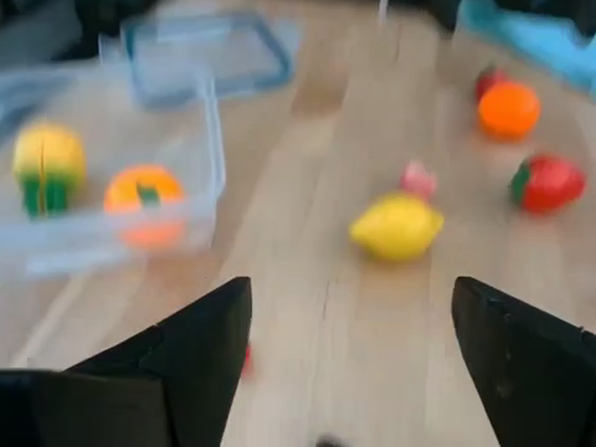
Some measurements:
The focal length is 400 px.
Prompt: Sliding the tupperware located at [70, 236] away from the red strawberry located at [546, 185]? Push it left or right, as the camera sees it?
Response: left

Prompt: Suppose a robot must pull the red strawberry located at [546, 185], not push it, so it lines up with the image centre. Which side of the red strawberry located at [546, 185] should the gripper hold, left or right?
Response: left

Prompt: To get the tupperware farther from the gripper, should someone slide it left or right in the camera image?
Response: left

